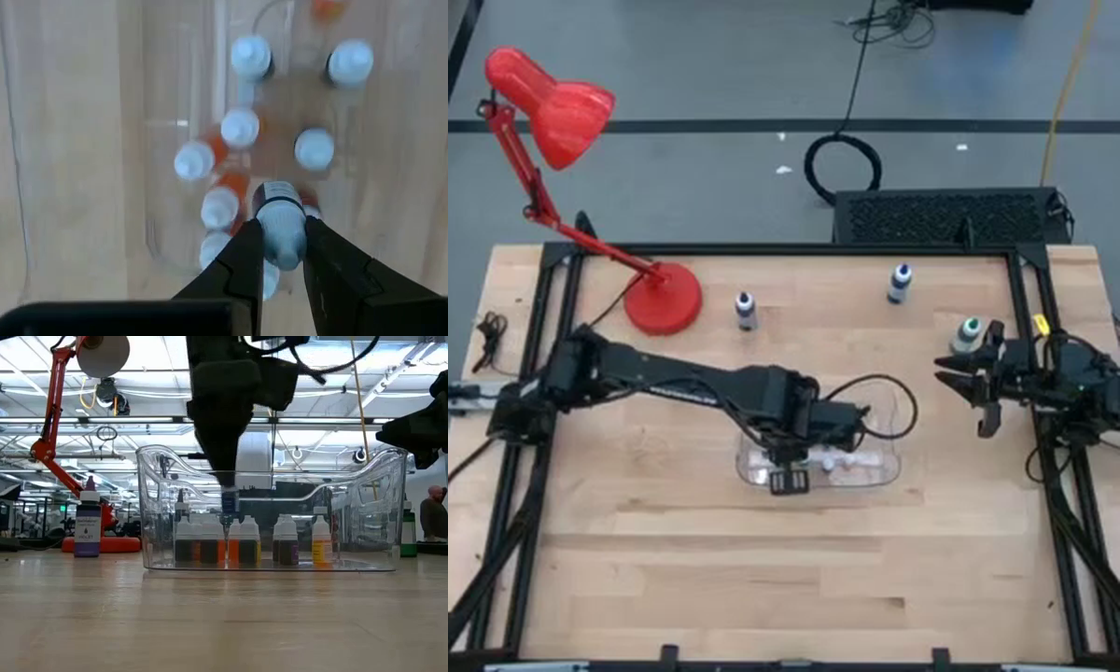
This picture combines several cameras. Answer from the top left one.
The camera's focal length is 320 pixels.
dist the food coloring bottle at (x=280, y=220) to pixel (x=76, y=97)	153mm.
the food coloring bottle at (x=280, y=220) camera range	97mm.
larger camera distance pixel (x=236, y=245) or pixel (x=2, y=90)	Pixel (x=2, y=90).
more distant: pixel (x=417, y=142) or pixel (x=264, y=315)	Pixel (x=264, y=315).
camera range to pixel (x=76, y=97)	195mm.
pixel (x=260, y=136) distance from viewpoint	177mm.
